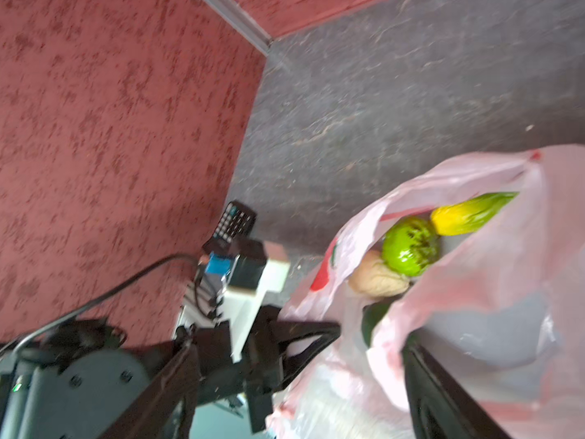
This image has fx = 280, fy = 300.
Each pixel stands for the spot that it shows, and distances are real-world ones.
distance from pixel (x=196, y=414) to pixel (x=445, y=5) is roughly 0.952 m
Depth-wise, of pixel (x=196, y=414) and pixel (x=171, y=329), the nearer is pixel (x=196, y=414).
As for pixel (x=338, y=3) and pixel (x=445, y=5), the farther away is pixel (x=338, y=3).
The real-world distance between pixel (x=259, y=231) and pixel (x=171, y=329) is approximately 0.417 m.
